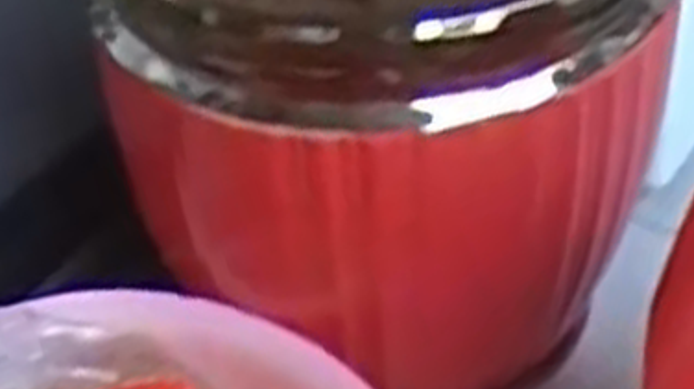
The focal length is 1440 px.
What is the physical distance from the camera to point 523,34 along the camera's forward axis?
67.7 centimetres

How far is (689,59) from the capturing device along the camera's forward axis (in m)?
1.020

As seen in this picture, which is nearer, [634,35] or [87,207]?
[634,35]

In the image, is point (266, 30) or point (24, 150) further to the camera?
point (24, 150)

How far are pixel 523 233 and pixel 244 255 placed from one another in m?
0.149

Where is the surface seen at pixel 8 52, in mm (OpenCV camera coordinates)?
(-270, -113, 1130)

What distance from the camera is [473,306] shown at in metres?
0.791

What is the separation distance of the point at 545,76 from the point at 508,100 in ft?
0.068

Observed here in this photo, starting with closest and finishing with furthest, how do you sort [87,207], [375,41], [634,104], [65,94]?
[375,41]
[634,104]
[87,207]
[65,94]

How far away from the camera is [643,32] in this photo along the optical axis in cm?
72.4

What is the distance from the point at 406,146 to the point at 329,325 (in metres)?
0.162

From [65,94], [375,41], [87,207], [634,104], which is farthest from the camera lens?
[65,94]

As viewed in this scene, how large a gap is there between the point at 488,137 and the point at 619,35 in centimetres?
8.3

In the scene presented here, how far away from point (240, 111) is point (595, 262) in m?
0.232

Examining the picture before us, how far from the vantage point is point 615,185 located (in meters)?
0.786

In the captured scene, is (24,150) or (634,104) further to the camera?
(24,150)

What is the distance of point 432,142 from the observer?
0.680 metres

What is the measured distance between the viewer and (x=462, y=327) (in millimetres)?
804

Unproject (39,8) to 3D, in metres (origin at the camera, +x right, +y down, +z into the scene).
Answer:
(-0.233, -0.141, 1.075)

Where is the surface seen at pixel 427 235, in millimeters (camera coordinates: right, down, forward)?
(40, 20, 731)

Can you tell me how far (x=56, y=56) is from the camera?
45.37 inches

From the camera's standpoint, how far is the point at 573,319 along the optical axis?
86.4 centimetres

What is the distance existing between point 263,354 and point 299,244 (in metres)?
0.067
